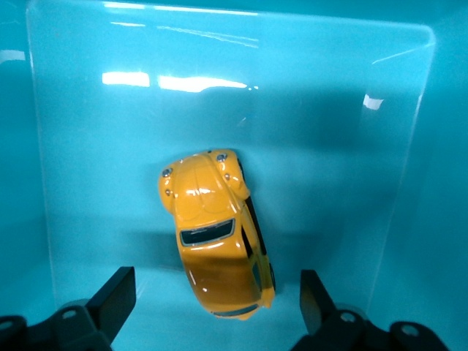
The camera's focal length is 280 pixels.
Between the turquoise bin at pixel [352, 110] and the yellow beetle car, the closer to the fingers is the yellow beetle car.
